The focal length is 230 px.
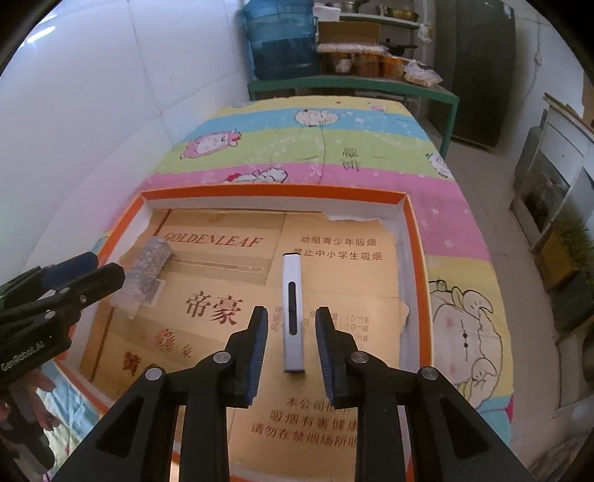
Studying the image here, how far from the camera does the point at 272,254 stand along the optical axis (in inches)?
7.57

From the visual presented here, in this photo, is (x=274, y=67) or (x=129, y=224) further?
(x=274, y=67)

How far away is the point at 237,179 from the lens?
10.91 inches

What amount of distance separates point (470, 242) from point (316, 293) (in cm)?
16.8

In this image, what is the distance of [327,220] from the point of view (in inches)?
8.37

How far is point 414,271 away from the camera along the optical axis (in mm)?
150

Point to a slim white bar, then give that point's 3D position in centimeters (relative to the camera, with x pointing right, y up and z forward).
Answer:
(293, 308), at (-0.2, -4.0, 13.3)

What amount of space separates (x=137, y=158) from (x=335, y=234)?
0.38 meters

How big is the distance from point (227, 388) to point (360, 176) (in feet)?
0.83

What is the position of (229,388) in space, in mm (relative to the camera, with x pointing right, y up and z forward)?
(-23, -50, 65)

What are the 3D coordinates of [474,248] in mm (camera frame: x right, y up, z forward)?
(179, -5, 181)

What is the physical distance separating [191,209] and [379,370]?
0.25m

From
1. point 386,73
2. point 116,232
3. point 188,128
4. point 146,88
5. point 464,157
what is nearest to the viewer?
point 116,232

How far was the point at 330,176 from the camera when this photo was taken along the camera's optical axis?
10.38 inches

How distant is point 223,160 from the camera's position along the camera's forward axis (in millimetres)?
321

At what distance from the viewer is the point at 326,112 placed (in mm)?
422

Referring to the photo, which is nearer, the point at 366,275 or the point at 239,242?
the point at 366,275

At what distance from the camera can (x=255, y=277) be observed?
178 mm
